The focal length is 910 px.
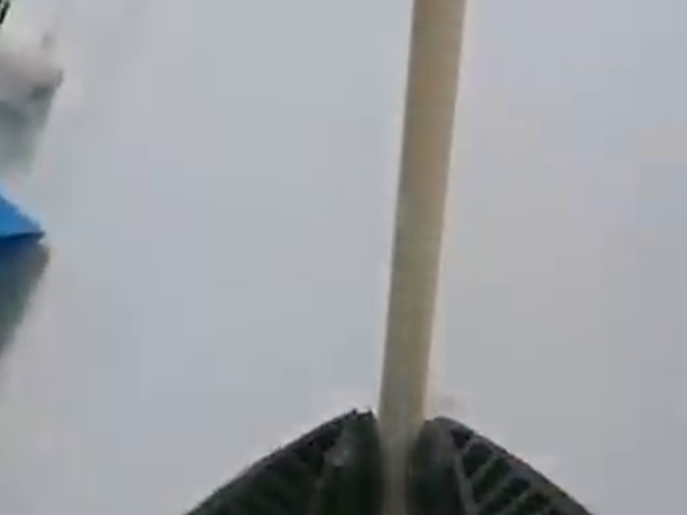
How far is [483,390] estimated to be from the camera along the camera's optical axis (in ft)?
1.288

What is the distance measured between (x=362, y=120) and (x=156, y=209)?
0.396 feet

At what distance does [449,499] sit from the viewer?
11.3 cm

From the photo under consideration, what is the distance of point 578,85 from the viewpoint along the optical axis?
1.291 ft

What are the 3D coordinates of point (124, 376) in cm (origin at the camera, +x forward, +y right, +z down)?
(47.8, -10.9, 6.0)

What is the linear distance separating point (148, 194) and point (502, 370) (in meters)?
0.211

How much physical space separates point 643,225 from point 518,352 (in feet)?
0.251

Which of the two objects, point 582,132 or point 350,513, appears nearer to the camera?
point 350,513

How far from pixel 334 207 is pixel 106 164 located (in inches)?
5.40

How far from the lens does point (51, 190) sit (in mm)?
514

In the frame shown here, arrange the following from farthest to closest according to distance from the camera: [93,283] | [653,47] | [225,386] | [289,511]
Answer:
[93,283] > [225,386] > [653,47] > [289,511]

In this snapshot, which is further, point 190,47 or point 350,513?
point 190,47

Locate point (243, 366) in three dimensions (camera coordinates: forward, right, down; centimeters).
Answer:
(44.8, -4.8, 5.3)

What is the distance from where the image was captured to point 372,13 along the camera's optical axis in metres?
0.444

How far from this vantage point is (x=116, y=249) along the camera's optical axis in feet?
1.613

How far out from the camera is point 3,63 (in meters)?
0.518

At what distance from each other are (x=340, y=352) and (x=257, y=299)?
52 mm

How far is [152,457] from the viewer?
0.463 metres

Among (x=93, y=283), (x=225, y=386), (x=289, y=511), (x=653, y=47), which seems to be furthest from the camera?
(x=93, y=283)

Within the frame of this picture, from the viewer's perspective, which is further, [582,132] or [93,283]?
[93,283]

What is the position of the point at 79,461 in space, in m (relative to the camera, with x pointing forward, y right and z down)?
(0.482, -0.131, 0.103)

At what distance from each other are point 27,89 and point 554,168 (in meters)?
0.294

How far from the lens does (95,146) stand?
50.6cm
